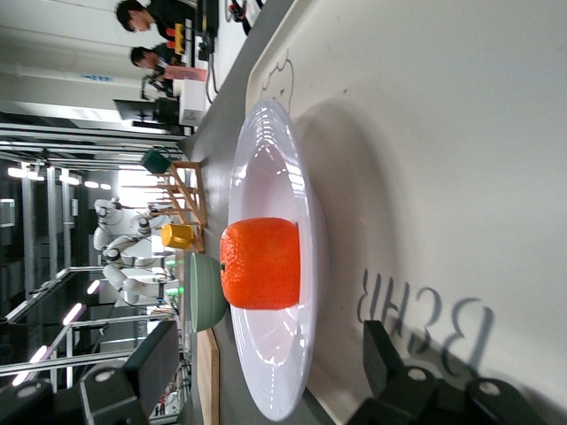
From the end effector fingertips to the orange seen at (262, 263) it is 6.4 cm.
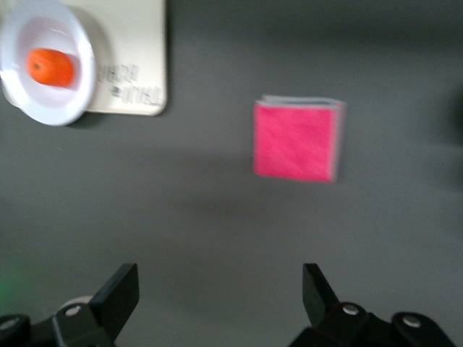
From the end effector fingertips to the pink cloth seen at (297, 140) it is 29.6 cm.
